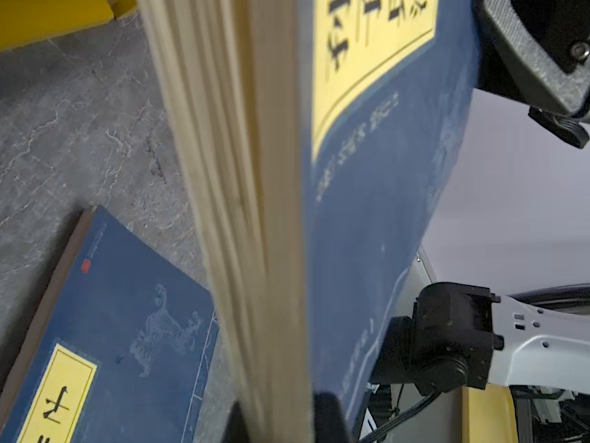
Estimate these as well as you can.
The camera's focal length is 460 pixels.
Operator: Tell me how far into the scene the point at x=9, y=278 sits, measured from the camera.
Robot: 0.239 metres
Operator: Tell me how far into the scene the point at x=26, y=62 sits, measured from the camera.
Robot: 0.263 metres
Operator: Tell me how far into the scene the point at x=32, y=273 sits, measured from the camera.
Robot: 0.250 metres
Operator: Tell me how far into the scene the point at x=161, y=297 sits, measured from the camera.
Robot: 0.312 metres
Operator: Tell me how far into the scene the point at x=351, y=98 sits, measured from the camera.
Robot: 0.098 metres
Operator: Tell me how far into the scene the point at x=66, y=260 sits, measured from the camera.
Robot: 0.263 metres
